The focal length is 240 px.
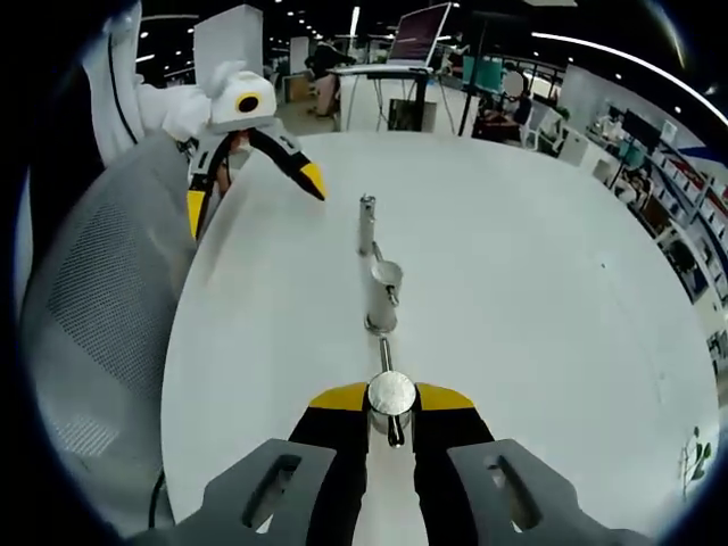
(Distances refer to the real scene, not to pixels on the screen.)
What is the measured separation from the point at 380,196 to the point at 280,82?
5.429 meters

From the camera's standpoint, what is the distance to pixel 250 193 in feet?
1.039

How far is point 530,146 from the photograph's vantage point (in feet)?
5.986

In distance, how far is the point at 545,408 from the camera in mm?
145

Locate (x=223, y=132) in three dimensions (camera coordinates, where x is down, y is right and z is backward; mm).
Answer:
(-163, -174, -192)

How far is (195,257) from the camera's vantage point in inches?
9.08

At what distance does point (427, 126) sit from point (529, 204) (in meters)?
1.957

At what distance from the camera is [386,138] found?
1.581 ft

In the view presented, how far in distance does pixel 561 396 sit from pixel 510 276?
0.140m

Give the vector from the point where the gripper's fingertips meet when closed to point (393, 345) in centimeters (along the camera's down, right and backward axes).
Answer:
(-0.9, 0.7, -5.9)

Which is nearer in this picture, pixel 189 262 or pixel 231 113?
pixel 231 113

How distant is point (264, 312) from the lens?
19.5cm

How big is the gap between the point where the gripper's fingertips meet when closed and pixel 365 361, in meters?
0.051

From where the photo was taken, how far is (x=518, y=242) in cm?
27.5

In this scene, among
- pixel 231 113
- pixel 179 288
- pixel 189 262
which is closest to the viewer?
pixel 231 113

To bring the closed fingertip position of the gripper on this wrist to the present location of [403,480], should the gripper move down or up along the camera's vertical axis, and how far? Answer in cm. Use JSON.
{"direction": "down", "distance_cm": 7.4}

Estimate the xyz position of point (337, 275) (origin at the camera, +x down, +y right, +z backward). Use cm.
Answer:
(-0.2, -3.9, -22.5)

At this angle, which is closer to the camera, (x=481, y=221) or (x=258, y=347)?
(x=258, y=347)

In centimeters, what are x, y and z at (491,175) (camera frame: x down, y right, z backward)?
(-19.6, 21.9, -39.9)

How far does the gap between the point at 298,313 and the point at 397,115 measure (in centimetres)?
239.9

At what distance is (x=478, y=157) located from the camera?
455 mm

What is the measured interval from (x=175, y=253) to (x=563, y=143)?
368.5 centimetres

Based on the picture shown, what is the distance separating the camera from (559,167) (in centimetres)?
54.4

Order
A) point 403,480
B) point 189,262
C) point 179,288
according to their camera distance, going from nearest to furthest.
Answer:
point 403,480 < point 179,288 < point 189,262

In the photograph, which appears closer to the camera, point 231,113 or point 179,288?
point 231,113

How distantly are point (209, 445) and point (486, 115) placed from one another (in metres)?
2.542

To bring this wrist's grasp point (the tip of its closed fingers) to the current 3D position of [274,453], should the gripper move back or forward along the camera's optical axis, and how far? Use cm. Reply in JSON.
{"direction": "back", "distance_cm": 7.5}
